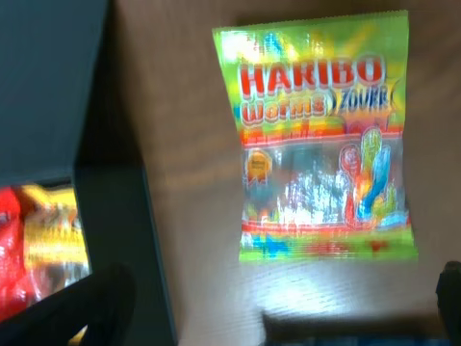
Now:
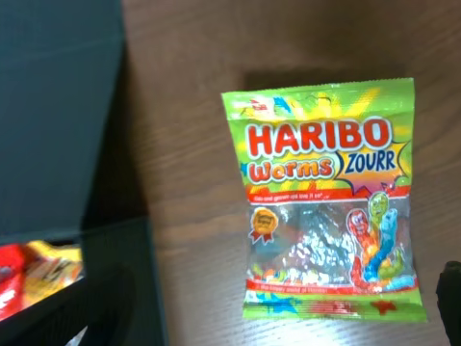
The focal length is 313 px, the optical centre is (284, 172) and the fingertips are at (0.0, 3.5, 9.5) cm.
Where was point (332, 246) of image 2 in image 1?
[325, 184]
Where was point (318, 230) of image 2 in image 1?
[311, 169]
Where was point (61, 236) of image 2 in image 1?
[53, 178]
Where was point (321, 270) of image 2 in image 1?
[315, 208]
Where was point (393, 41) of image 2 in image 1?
out of view
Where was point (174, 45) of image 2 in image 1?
out of view
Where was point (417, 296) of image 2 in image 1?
[409, 235]
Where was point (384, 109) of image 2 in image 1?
[378, 45]
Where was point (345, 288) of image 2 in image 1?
[339, 227]
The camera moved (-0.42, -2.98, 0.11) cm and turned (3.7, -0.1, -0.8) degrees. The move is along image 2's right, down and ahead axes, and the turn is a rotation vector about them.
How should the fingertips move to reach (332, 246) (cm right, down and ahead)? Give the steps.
Match in image 1: (325, 184)
Lens distortion: small
Corrected for the turn = (325, 184) rotated by (-3.7, 0.1, 0.8) degrees = (325, 205)
Disparity in y = 205 - 246 = -41 px
Pixels from centre = 205 - 172 = 33 px
Depth = (focal length * move down - pixels from centre * move ahead) / disparity = (313 * (-2.98) - 33 * 0.11) / (-41) = (-932.74 - 3.63) / (-41) = -936.37 / (-41) = 22.8 cm
Right of the camera = (x - centre x) * depth / focal length = (332 - 284) * 22.8 / 313 = 3.5 cm
Down from the camera = (y - centre y) * depth / focal length = (246 - 172) * 22.8 / 313 = 5.4 cm
From the fingertips = (right, down, depth) - fingertips = (3.5, 5.4, 22.8) - (0.0, 3.5, 9.5) = (3.5, 1.9, 13.3) cm
Between the fingers? no
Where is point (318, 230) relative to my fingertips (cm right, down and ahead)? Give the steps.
Match in image 1: (311, 169)
Lens distortion: small
Corrected for the turn = (311, 169) rotated by (-3.7, 0.1, 0.8) degrees = (311, 190)
Disparity in y = 190 - 230 = -40 px
Pixels from centre = 190 - 172 = 18 px
Depth = (focal length * move down - pixels from centre * move ahead) / disparity = (313 * (-2.98) - 18 * 0.11) / (-40) = (-932.74 - 1.98) / (-40) = -934.72 / (-40) = 23.4 cm
Right of the camera = (x - centre x) * depth / focal length = (318 - 284) * 23.4 / 313 = 2.5 cm
Down from the camera = (y - centre y) * depth / focal length = (230 - 172) * 23.4 / 313 = 4.3 cm
From the fingertips = (right, down, depth) - fingertips = (2.5, 4.3, 23.4) - (0.0, 3.5, 9.5) = (2.5, 0.8, 13.9) cm
Between the fingers? no
